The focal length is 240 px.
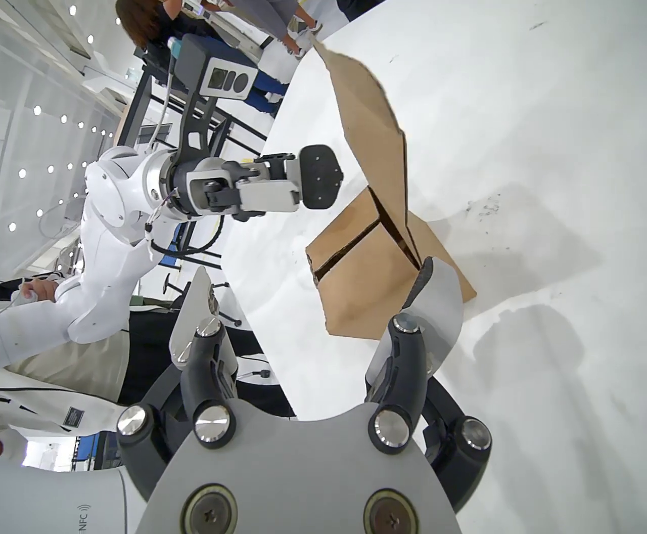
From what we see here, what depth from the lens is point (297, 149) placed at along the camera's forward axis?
47.8cm

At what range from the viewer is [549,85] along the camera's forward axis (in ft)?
0.52

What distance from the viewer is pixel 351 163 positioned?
331mm

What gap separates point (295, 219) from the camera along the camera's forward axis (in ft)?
1.37

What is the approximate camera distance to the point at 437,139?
22.9 centimetres

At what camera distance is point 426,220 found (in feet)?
0.72

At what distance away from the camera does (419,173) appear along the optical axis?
23.7cm

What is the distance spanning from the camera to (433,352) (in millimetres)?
79

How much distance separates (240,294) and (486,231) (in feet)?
1.52

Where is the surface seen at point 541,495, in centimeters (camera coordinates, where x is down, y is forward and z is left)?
(13.0, 11.1, -12.9)

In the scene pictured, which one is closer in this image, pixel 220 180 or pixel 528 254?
pixel 528 254

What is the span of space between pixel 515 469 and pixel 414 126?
0.988ft

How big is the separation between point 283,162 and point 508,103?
0.20 meters

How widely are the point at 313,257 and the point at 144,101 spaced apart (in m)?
1.33

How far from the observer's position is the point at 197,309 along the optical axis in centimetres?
10.3

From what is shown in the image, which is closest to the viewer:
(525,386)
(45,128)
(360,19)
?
(525,386)

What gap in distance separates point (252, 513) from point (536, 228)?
206mm

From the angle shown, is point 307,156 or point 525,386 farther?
point 307,156

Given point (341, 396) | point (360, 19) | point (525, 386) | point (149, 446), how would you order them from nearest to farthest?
1. point (149, 446)
2. point (525, 386)
3. point (341, 396)
4. point (360, 19)

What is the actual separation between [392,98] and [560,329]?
303mm

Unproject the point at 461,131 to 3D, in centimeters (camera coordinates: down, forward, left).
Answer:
(-11.8, 21.1, -14.0)

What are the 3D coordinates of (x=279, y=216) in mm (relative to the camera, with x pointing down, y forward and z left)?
(-84, 473, 61)

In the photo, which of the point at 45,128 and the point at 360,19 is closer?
the point at 360,19
